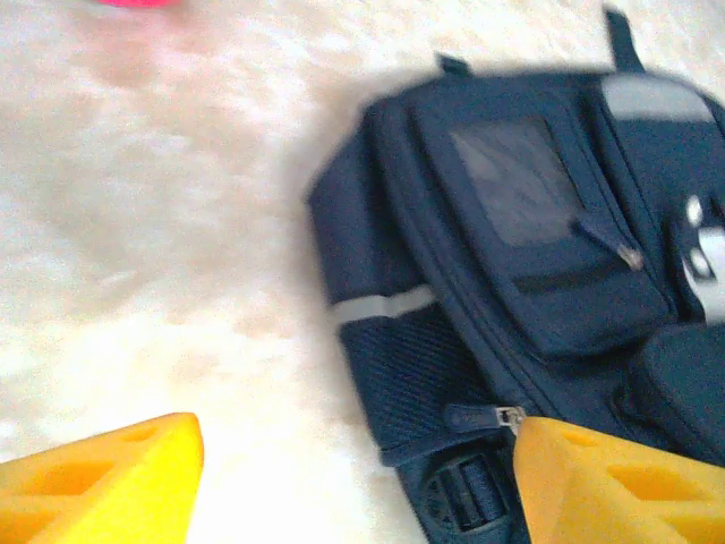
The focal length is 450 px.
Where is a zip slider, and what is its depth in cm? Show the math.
Pixel: (593, 227)
Edge pixels: (580, 217), (642, 264)
Apparent size = sqrt((642 - 580)^2 + (264 - 217)^2) = 78 px
Actual size: about 4.4 cm
Depth = focal length * actual size / apparent size = 450 * 4.4 / 78 = 25.4 cm
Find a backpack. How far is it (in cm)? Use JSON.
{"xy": [519, 232], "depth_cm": 24.0}
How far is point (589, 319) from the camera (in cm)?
22.1
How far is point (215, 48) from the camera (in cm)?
29.3
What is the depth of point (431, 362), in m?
0.217
